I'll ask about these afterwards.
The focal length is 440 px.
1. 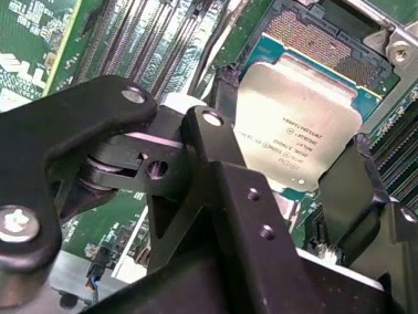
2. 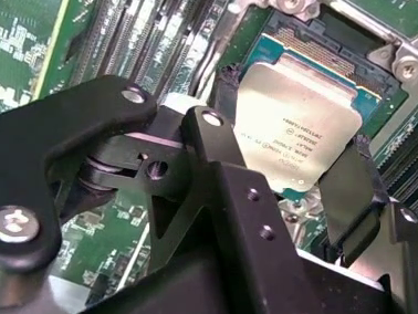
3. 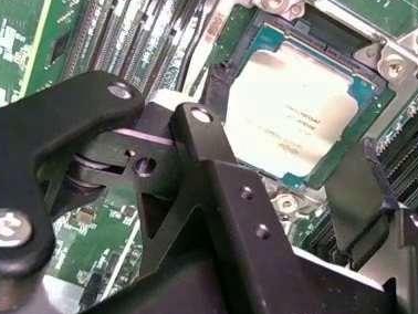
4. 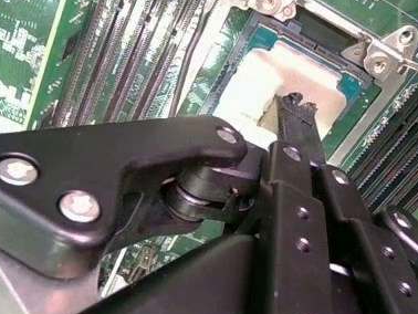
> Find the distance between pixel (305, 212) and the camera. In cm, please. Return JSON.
{"estimate_cm": 9.3}
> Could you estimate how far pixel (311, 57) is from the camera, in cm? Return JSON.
{"estimate_cm": 15.6}
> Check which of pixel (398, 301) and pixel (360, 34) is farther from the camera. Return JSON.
{"estimate": "pixel (360, 34)"}
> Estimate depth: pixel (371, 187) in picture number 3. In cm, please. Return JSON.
{"estimate_cm": 12.2}
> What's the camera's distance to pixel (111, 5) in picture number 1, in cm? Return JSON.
{"estimate_cm": 15.8}
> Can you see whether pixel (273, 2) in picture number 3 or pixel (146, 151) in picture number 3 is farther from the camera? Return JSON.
{"estimate": "pixel (273, 2) in picture number 3"}
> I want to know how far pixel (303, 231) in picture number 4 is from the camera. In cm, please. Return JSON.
{"estimate_cm": 8.6}
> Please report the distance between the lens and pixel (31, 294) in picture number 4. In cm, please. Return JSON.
{"estimate_cm": 6.8}
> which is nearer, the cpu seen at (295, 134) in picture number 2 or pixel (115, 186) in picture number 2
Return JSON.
{"estimate": "pixel (115, 186) in picture number 2"}
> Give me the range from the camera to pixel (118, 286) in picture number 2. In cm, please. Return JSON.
{"estimate_cm": 23.1}
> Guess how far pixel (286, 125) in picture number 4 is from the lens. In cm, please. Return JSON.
{"estimate_cm": 14.3}
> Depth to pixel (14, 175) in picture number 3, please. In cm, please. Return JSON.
{"estimate_cm": 7.3}
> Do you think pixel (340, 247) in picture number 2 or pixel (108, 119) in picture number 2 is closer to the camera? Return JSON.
{"estimate": "pixel (108, 119) in picture number 2"}
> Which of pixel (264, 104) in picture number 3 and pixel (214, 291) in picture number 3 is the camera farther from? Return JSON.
{"estimate": "pixel (264, 104) in picture number 3"}
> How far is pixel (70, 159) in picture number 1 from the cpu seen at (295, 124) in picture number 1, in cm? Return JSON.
{"estimate_cm": 7.9}
